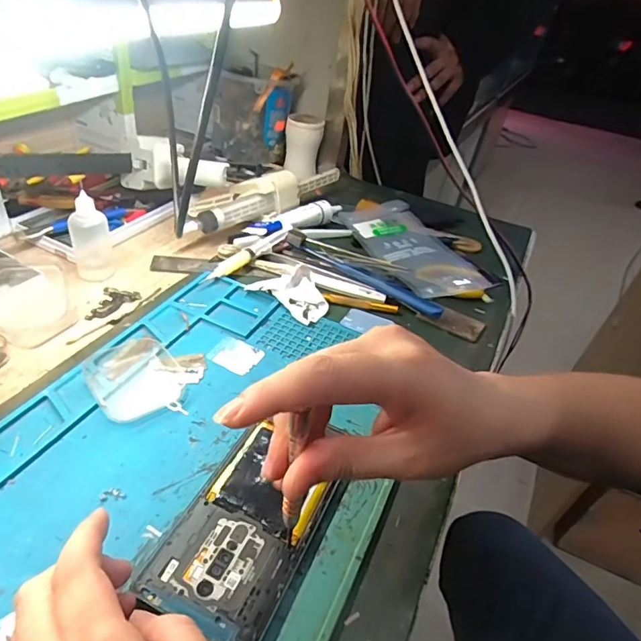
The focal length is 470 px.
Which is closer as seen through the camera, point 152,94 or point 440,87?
point 152,94

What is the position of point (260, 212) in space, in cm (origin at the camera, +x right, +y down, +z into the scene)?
(-7.4, -12.8, 56.9)

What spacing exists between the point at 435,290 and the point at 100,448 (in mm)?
350

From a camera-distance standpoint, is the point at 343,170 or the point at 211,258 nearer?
the point at 211,258

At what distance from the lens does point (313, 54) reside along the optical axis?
72.3 centimetres

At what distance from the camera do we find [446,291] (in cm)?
50.9

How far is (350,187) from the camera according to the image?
28.08 inches

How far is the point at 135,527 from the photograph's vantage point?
0.858ft

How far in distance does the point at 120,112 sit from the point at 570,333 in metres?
1.85

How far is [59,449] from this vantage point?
0.967 feet

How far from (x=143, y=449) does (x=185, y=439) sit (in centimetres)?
2.8

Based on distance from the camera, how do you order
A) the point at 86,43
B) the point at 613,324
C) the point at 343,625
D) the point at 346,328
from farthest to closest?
the point at 613,324 → the point at 86,43 → the point at 346,328 → the point at 343,625

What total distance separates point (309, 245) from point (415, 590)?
0.36 meters

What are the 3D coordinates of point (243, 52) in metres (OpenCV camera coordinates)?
(-0.113, -0.381, 0.692)

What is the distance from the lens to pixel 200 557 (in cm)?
24.7

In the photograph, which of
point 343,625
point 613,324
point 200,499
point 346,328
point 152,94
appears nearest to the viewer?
point 343,625

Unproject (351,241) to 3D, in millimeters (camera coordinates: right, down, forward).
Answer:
(33, -92, 569)

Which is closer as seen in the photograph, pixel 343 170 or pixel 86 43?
pixel 86 43

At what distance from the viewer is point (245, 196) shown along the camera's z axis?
0.56m

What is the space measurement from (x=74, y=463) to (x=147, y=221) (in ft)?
1.07

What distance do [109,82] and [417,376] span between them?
0.52 meters

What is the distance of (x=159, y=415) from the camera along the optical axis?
32.9 centimetres

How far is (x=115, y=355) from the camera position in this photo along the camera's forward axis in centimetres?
36.4
